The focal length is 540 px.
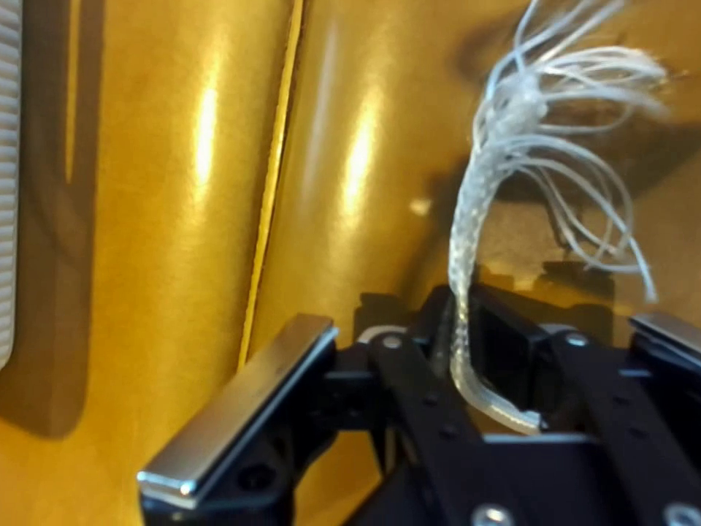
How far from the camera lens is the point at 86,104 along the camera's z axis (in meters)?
0.202

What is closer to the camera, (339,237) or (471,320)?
(471,320)

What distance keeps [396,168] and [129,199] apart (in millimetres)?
100

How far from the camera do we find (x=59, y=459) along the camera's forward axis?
22.1 centimetres

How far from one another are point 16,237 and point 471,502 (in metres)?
0.218

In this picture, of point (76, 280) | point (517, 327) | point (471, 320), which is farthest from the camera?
point (76, 280)

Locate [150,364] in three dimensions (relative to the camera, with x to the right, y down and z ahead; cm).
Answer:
(-7.6, 3.8, 20.5)

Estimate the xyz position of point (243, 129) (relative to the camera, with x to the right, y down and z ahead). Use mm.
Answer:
(-37, -46, 186)

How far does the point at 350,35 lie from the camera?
174 mm

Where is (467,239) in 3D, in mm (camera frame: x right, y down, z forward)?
(35, -7, 160)

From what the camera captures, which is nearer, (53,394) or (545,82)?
(545,82)

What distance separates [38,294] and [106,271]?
0.123ft

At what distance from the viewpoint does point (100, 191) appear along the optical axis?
0.204m

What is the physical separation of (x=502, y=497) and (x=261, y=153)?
14.5 centimetres

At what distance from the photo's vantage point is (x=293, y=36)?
179 millimetres

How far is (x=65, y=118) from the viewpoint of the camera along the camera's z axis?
0.207 meters

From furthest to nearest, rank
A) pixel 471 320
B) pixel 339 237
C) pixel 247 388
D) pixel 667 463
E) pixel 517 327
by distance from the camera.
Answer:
1. pixel 339 237
2. pixel 471 320
3. pixel 517 327
4. pixel 247 388
5. pixel 667 463

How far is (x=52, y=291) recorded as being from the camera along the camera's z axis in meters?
0.218

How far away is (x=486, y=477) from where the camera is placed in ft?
0.248

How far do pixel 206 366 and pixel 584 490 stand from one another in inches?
5.86

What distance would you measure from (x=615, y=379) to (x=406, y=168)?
0.097 meters

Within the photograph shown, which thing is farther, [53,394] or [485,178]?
[53,394]

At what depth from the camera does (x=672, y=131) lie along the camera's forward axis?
15.9 centimetres
